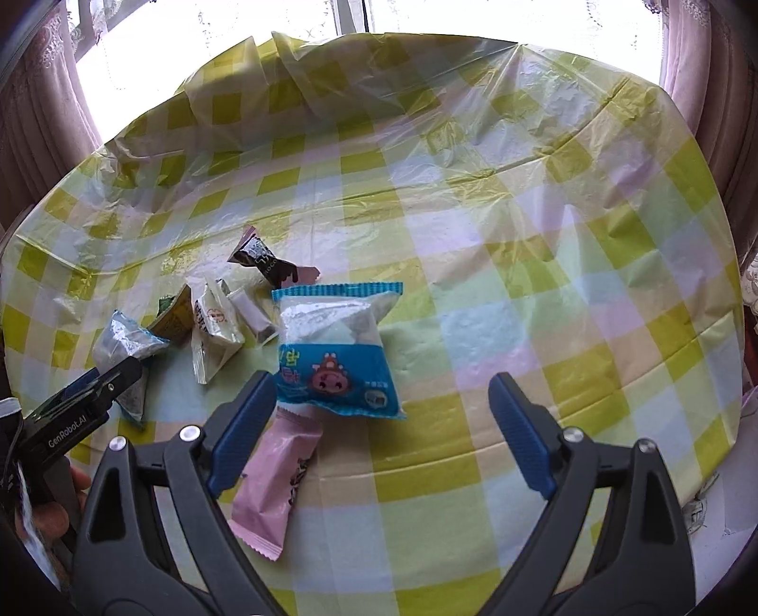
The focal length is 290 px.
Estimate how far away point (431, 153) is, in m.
0.323
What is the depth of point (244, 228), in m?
0.286
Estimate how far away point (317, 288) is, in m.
0.168
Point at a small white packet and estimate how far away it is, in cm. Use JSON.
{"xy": [217, 334], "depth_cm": 16.1}
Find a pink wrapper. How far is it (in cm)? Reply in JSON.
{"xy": [275, 471], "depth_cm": 11.7}
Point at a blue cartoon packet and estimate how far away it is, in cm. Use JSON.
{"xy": [332, 362], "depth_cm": 13.6}
